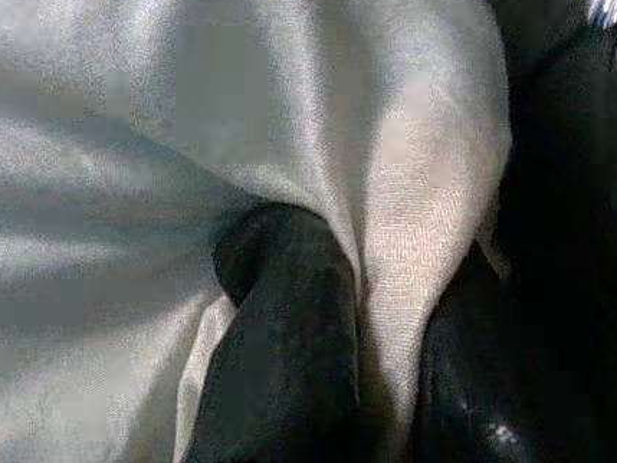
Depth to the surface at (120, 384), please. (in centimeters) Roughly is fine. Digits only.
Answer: 9
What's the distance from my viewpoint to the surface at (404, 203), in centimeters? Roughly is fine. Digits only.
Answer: 7
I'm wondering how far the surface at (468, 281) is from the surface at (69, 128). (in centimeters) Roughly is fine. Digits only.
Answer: 6
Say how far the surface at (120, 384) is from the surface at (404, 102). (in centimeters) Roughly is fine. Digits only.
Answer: 6
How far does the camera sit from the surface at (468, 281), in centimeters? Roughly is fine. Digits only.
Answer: 7
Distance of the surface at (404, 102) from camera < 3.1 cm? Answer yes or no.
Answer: no
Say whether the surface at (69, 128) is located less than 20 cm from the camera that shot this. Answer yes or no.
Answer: yes
